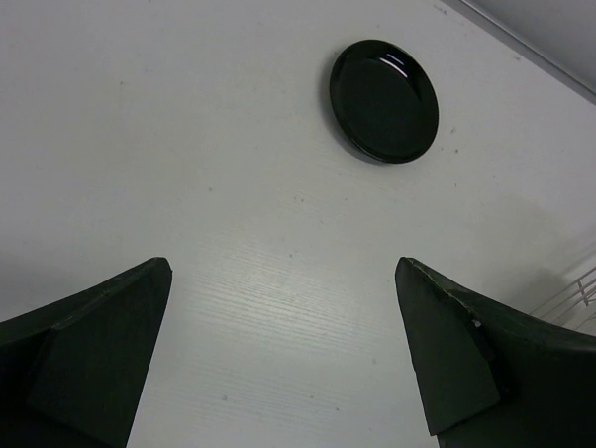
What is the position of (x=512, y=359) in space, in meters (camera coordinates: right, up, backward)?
(0.039, -0.025, -0.070)

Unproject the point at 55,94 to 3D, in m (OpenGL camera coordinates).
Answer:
(-0.204, 0.109, -0.321)

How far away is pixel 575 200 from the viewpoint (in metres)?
0.58

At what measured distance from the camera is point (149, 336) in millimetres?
128

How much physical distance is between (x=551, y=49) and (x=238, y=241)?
617 millimetres

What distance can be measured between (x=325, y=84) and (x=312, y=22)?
0.248 feet

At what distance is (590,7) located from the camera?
559 millimetres

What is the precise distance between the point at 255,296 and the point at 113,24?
0.28 metres

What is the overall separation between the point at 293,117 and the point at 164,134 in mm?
133

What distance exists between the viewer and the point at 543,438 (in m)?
0.07

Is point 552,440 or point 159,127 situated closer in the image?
point 552,440

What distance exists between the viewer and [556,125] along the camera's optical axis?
587 mm

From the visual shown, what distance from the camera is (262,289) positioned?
36.6 cm

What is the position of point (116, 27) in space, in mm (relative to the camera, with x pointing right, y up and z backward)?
(-167, 180, -349)

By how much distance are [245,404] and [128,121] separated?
0.896ft

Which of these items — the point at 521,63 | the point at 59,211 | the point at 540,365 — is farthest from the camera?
the point at 521,63

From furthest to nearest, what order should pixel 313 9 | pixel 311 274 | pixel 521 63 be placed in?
pixel 521 63
pixel 313 9
pixel 311 274

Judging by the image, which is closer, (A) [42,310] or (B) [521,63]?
(A) [42,310]

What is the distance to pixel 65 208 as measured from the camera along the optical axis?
0.31 metres

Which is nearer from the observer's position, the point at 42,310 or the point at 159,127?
the point at 42,310

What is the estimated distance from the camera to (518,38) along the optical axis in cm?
59.5

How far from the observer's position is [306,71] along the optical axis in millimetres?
423

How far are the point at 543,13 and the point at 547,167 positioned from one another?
0.24 m
